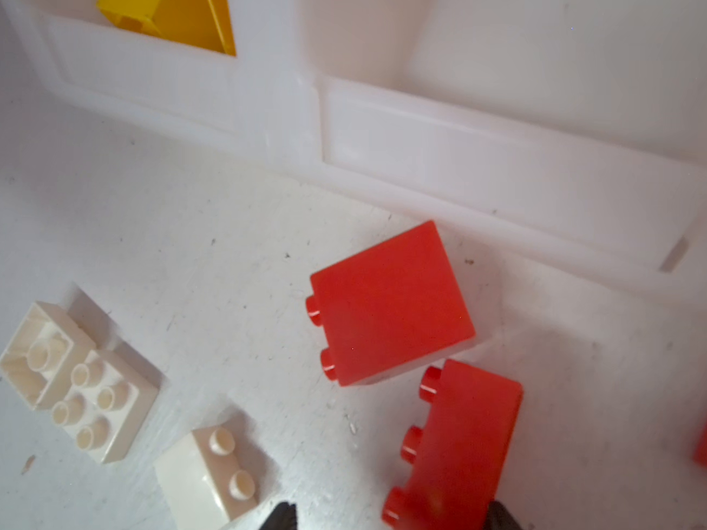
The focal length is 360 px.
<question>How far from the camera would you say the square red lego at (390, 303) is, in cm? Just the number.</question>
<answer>9.8</answer>
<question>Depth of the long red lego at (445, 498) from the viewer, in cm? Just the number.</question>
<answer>8.7</answer>
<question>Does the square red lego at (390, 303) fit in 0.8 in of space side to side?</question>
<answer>no</answer>
